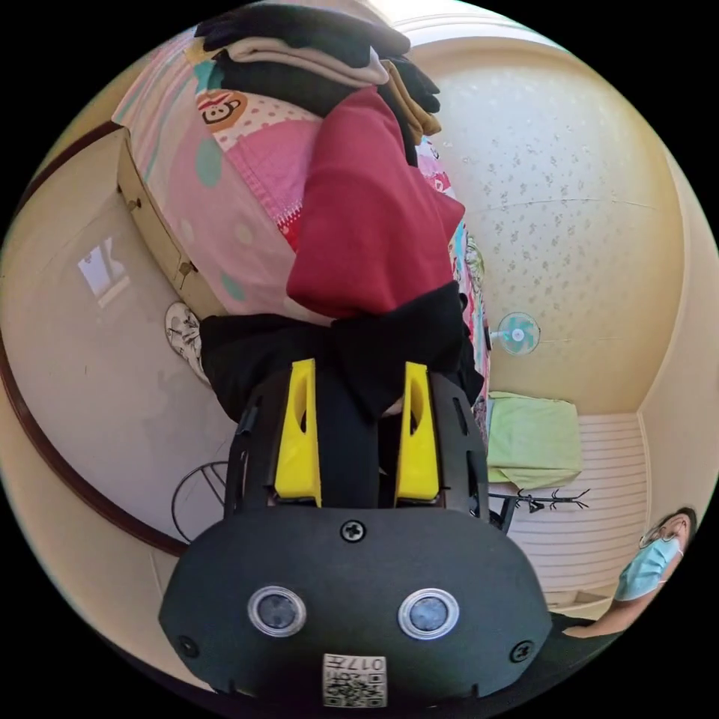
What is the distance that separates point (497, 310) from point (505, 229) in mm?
751

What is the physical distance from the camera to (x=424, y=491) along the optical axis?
0.202ft

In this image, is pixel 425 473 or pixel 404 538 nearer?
pixel 404 538

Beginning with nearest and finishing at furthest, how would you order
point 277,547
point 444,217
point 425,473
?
point 277,547 < point 425,473 < point 444,217

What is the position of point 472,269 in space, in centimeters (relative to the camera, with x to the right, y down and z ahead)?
(71.9, -63.6, 119.4)

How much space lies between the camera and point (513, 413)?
2.09m

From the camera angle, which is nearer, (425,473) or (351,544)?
(351,544)

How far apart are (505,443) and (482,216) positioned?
7.275 feet

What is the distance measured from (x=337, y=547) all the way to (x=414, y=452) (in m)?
0.04

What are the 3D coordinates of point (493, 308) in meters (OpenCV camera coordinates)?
(1.221, -0.541, 1.714)

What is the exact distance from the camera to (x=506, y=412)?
2.13 meters

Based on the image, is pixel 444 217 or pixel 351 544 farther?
pixel 444 217

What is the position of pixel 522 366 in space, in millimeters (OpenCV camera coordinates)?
(1780, 6, 1972)

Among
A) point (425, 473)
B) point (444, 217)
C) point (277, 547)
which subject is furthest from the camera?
point (444, 217)

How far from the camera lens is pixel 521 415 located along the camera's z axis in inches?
80.02

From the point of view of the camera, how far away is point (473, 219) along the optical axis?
127.6 centimetres

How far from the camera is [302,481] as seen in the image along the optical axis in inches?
2.50

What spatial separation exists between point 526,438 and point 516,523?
3.216 ft

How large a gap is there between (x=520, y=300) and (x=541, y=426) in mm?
1460

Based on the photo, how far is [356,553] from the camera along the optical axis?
4.1cm

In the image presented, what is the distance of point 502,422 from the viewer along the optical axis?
2086 millimetres

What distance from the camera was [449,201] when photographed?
0.781 feet

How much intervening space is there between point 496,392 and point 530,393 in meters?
0.47
